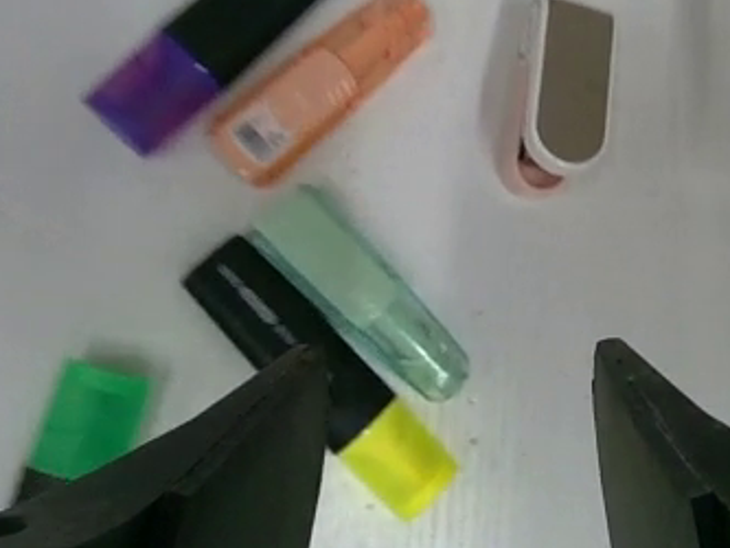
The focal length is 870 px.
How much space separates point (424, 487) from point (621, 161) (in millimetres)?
135

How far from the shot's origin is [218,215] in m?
0.285

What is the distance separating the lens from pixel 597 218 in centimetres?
30.4

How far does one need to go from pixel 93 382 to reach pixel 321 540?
8.6cm

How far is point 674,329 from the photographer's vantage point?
30.6 centimetres

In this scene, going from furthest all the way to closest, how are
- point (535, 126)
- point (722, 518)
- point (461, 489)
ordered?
point (461, 489), point (535, 126), point (722, 518)

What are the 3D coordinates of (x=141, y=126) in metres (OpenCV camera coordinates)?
(-0.066, -0.045, 0.270)

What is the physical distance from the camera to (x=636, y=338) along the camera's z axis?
0.304m

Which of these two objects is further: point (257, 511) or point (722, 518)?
point (257, 511)

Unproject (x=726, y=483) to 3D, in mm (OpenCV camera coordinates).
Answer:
(35, 20, 81)

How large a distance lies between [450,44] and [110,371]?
15.3cm

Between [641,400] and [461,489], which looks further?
[461,489]

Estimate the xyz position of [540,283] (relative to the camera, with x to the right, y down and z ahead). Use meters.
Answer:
(0.062, 0.003, 0.300)

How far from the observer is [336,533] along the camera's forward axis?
285 millimetres

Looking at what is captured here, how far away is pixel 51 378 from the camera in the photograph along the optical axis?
0.276 m

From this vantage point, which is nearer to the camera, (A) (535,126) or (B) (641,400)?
(B) (641,400)

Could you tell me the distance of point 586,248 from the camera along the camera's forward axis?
303 millimetres

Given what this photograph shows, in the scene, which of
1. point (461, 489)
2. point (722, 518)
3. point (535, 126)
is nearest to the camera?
point (722, 518)

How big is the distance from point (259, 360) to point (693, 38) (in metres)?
0.198

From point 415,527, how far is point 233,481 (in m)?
0.205

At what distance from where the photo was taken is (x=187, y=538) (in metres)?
0.083

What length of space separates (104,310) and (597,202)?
16.8 cm

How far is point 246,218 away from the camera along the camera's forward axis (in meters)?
0.287
